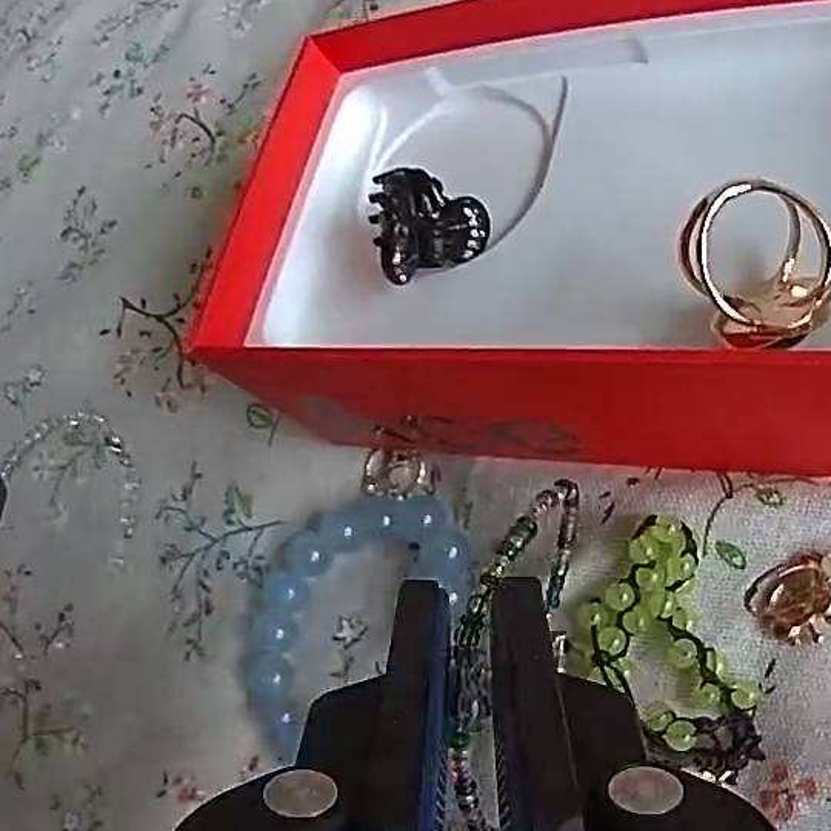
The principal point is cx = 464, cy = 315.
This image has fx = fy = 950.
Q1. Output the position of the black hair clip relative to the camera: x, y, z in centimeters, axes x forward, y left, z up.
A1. (19.9, 1.1, 2.9)

